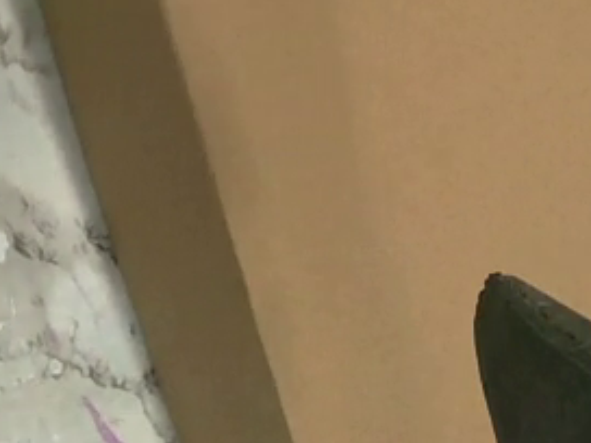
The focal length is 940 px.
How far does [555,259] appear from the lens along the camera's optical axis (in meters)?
0.24

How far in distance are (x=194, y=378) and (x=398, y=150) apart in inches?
3.03

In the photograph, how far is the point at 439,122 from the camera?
215 mm

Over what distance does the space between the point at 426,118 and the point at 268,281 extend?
0.05m

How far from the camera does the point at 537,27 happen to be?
229 millimetres

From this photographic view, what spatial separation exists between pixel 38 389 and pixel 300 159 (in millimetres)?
96

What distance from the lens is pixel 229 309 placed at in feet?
0.67

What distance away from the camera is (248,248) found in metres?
0.19

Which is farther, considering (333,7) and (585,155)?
(585,155)

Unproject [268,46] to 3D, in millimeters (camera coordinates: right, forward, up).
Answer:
(-6, 186, 35)

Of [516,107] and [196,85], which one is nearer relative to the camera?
[196,85]

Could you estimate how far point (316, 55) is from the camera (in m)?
0.19

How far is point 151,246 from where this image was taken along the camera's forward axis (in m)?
0.22

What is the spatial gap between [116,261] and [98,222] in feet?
0.04

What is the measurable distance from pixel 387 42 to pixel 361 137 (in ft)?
0.07

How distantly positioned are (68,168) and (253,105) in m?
0.07

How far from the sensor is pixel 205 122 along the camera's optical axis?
181 millimetres

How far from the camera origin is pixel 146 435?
0.26 m

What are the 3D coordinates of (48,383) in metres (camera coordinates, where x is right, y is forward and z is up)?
(-0.063, 0.238, -0.041)

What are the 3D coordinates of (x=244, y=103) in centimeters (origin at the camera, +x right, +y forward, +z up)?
(-1.0, 18.5, 2.3)
